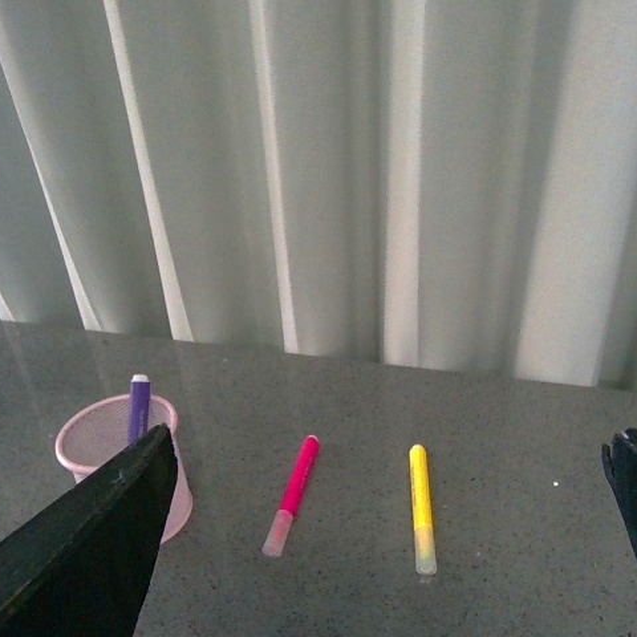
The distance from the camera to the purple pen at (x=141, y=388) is 406 millimeters.
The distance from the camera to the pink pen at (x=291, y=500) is 463 millimeters.
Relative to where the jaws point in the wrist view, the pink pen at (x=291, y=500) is 296 millimeters down.
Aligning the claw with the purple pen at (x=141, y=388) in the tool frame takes 162 millimeters left and 176 millimeters down.
